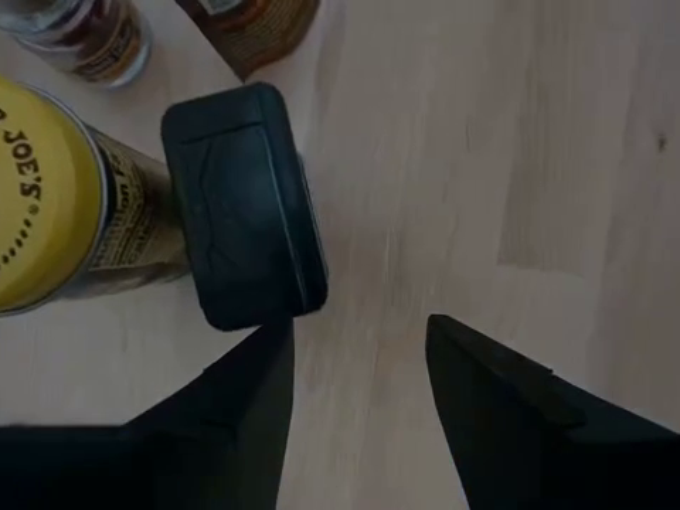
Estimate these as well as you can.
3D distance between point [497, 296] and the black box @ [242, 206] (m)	0.132
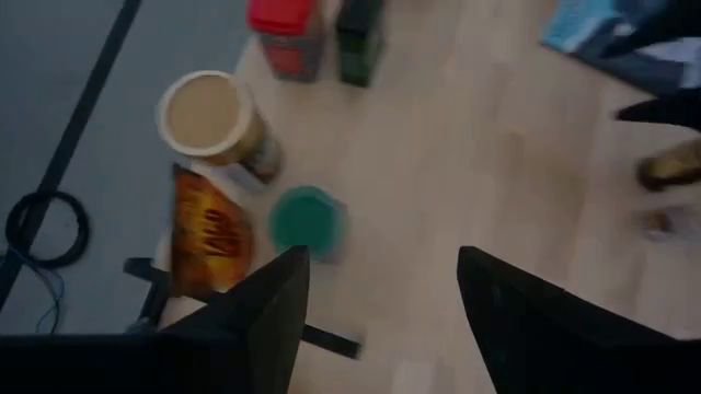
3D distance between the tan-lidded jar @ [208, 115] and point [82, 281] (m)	1.325
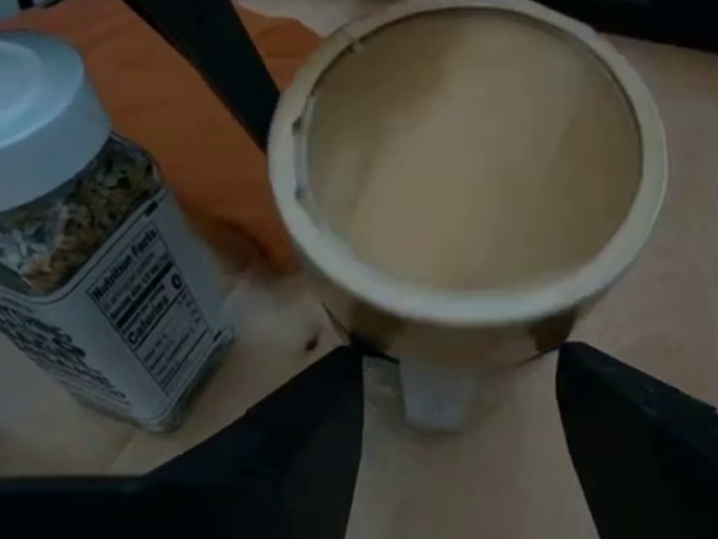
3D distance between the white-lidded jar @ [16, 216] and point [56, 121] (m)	0.020
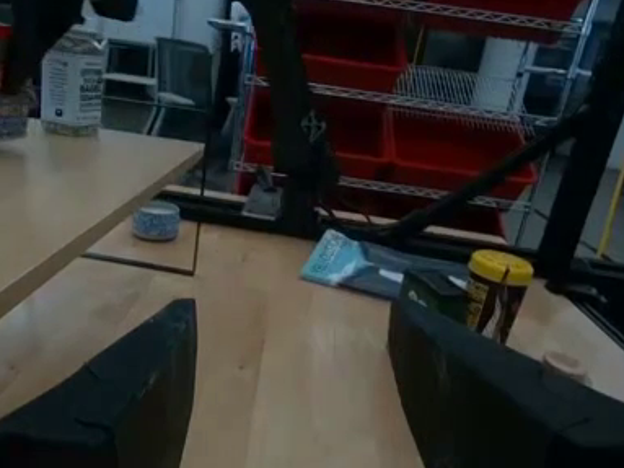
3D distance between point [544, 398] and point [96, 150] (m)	0.427
